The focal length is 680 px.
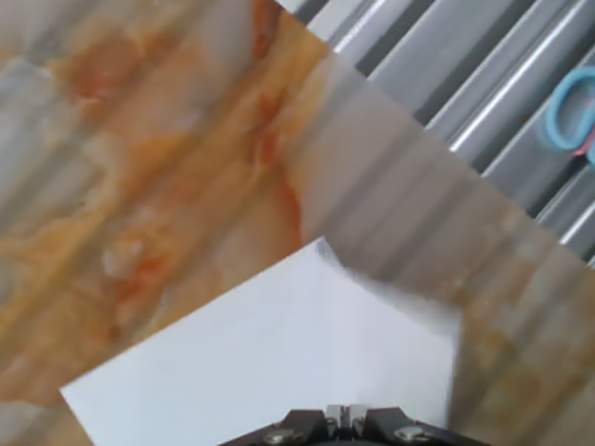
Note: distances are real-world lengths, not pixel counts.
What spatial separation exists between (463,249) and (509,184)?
0.141ft

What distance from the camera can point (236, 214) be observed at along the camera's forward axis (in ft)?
1.143

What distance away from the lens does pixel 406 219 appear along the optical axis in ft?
1.163

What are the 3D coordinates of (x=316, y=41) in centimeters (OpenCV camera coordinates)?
(1.0, -9.2, 34.9)

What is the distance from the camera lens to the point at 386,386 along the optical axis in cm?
35.3

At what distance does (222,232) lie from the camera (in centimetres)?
34.8

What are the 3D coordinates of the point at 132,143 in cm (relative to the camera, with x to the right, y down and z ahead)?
(-8.0, -3.9, 34.4)

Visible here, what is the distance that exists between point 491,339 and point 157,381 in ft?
0.571

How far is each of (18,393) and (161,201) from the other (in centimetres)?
11.5

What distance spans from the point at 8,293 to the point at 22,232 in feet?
0.098

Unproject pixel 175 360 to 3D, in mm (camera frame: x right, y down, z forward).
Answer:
(-60, 68, 348)

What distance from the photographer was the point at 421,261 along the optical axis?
35.6 centimetres

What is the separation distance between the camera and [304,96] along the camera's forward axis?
34.9cm

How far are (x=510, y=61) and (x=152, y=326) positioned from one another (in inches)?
9.07

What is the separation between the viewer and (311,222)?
1.152 feet

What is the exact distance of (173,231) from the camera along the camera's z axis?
1.138 ft

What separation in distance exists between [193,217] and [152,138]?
0.142ft

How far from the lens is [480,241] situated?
358 mm
